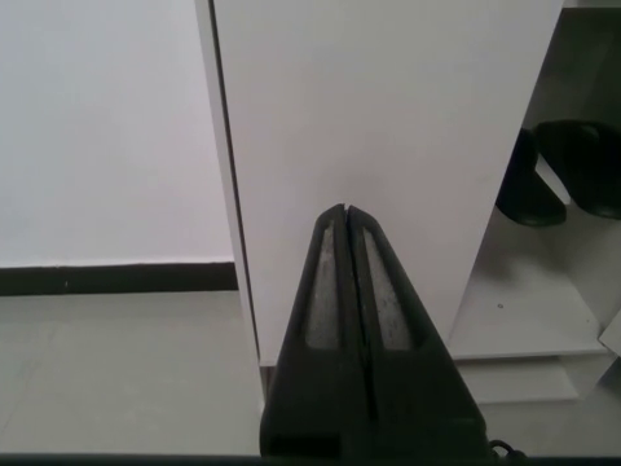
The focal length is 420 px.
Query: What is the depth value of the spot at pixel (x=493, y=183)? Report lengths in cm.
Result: 37.0 centimeters.
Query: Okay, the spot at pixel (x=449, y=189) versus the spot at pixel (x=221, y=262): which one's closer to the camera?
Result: The spot at pixel (x=449, y=189).
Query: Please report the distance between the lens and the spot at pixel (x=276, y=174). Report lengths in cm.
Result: 34.3 centimeters.
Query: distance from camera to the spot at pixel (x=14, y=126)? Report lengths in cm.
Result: 59.0 centimeters.
